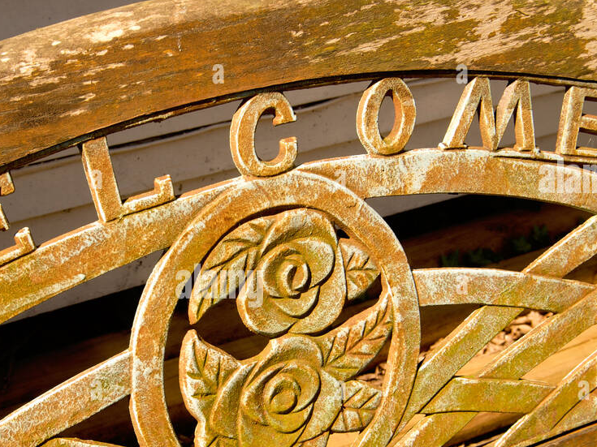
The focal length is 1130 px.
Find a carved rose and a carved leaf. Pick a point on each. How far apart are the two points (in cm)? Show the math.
Carved rose: at (281, 399), depth ≈ 55.5 cm
Carved leaf: at (228, 266), depth ≈ 52.4 cm
Offset in the image plane ≈ 6.9 cm
Depth offset = 55.5 − 52.4 = 3.1 cm
Straight-line distance = √(offset in the image plane² + depth offset²) = √(6.9² + 3.1²) = 7.6 cm
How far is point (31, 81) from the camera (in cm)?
46.6
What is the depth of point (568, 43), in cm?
55.9
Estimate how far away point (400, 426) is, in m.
0.601
